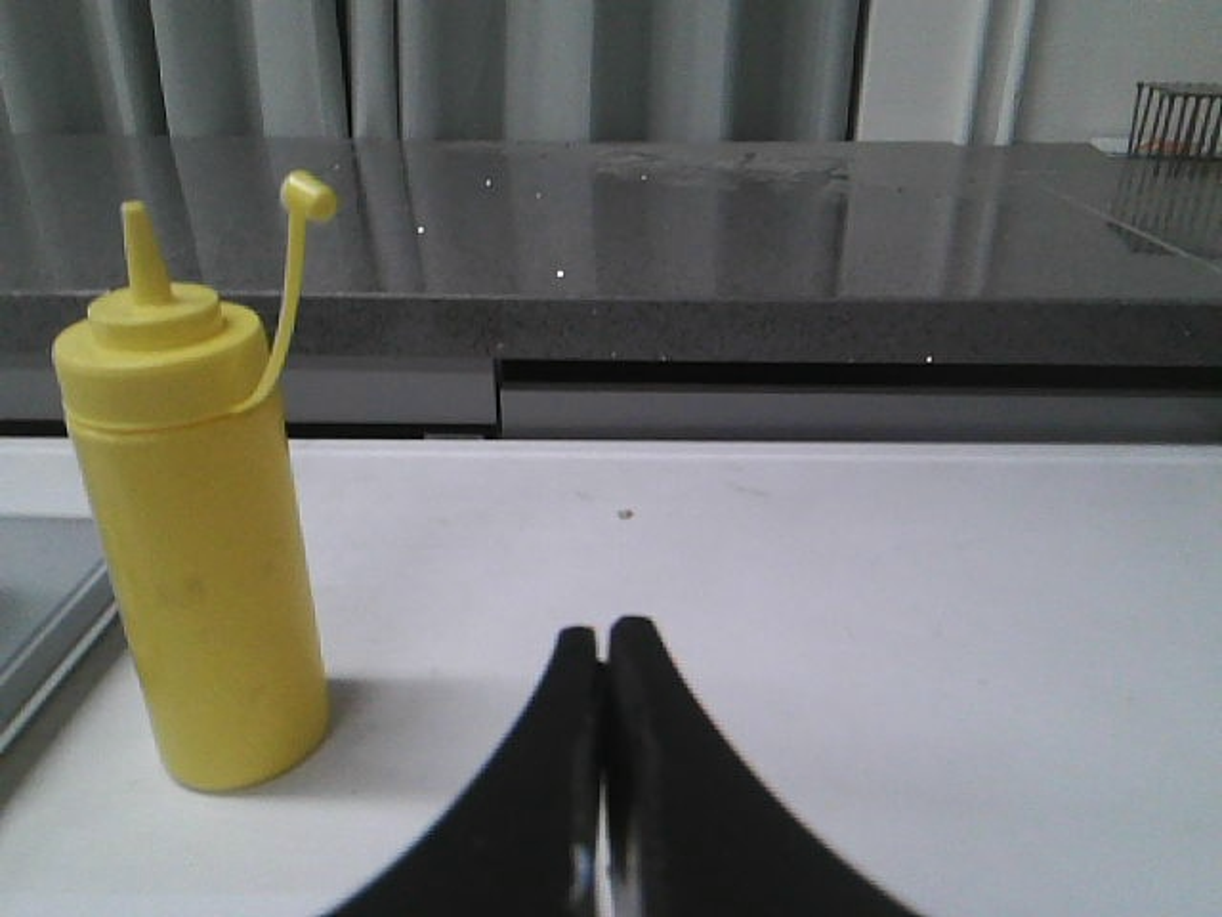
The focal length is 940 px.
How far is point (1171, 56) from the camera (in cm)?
105.0
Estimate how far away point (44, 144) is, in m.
1.04
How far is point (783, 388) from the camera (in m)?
0.59
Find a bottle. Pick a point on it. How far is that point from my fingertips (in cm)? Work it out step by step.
Where the fingertips would meet: pixel (629, 694), depth ≈ 11.7 cm
Bottle: pixel (197, 554), depth ≈ 29.8 cm
Ahead = object depth − fingertip depth = 29.8 − 11.7 = 18.1 cm
Right of the fingertips ≈ -13.1 cm
Down from the fingertips ≈ 0.5 cm
Total distance = √(ahead² + right² + down²) = √(18.1² + (-13.1)² + 0.5²) = 22.3 cm
